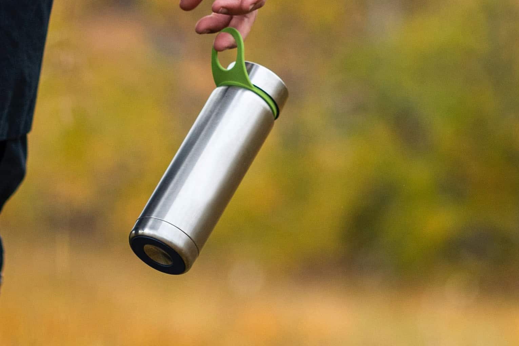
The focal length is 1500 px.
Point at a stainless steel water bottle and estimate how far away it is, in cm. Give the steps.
Position in the image: (208, 163)
Edges: (155, 267), (261, 66)
Span in the image = √((261 − 155)² + (267 − 66)²) = 227 px
Real span ≈ 22.9 cm
Distance from the camera = focal length × real span / span in the image = 1500 × 22.9 / 227 = 151.3 cm
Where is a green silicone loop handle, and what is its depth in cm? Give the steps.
Position in the image: (237, 72)
Edges: (219, 33), (276, 117)
Span in the image = √((276 − 219)² + (117 − 33)²) = 102 px
Real span ≈ 10.6 cm
Distance from the camera = focal length × real span / span in the image = 1500 × 10.6 / 102 = 155.9 cm
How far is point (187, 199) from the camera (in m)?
1.476
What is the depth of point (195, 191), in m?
1.483
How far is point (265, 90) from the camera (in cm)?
157.3
